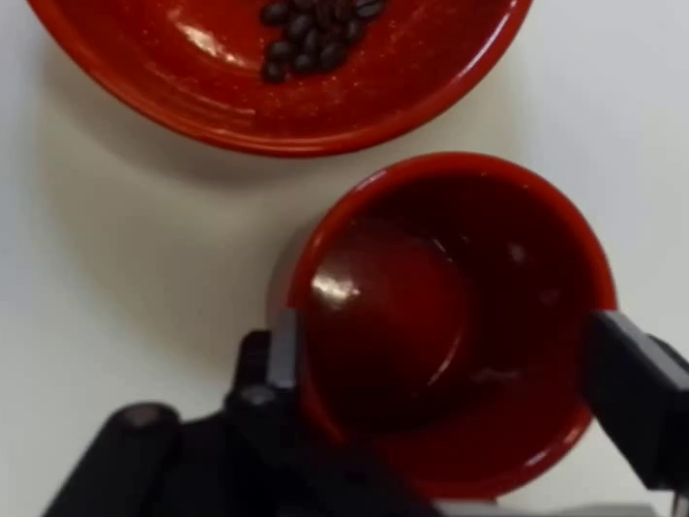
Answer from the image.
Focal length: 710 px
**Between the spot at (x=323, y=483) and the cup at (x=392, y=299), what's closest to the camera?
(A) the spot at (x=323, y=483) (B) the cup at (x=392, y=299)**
(A)

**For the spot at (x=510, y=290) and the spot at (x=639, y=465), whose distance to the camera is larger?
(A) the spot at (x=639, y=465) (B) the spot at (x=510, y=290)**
(B)

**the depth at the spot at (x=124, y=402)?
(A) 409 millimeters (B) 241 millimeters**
(B)

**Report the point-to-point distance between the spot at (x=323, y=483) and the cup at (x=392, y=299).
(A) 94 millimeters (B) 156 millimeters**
(B)

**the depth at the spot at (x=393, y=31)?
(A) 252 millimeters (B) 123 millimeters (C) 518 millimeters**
(A)

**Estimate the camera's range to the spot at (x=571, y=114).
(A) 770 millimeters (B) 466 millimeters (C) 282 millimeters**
(C)

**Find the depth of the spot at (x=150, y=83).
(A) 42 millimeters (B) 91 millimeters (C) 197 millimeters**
(C)

